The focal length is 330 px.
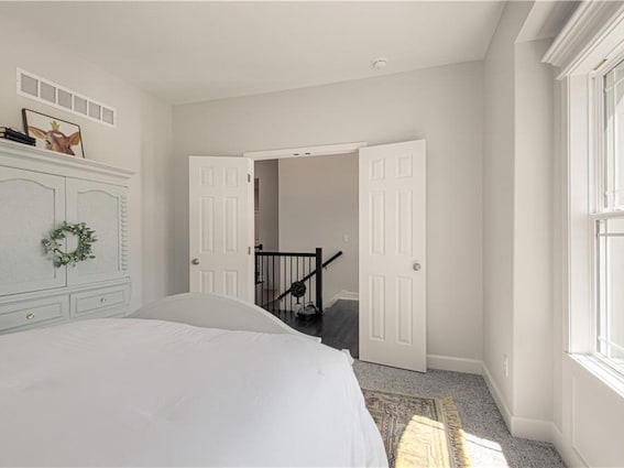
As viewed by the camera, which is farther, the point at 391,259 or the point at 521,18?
the point at 391,259

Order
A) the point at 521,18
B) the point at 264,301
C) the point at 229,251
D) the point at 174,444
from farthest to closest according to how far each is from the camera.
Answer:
the point at 264,301 → the point at 229,251 → the point at 521,18 → the point at 174,444

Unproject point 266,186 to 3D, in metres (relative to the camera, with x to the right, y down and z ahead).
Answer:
(-1.05, -1.09, 7.44)

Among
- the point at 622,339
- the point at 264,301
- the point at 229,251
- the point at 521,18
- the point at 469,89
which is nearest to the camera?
the point at 622,339

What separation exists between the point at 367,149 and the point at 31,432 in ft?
9.75

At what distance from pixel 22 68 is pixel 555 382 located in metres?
4.13

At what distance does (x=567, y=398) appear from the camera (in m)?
1.76

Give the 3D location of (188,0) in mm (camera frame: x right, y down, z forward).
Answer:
(-819, -1546, 2118)

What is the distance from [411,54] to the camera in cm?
283

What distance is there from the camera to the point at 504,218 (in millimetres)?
2232

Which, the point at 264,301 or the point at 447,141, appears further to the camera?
the point at 264,301

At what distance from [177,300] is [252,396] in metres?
1.04

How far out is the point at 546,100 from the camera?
1942mm

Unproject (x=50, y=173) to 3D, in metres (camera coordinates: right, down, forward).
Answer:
(-1.78, -0.41, 2.13)

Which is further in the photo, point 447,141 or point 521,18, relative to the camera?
point 447,141

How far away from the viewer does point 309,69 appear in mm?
3060

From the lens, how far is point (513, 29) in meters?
2.05

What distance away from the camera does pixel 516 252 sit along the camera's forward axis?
6.55 ft

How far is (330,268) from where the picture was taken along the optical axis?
6.25 meters

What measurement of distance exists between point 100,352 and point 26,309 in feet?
4.33

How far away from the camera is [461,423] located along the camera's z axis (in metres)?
2.08

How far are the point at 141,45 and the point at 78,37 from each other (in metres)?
0.46

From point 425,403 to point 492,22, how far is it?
108 inches
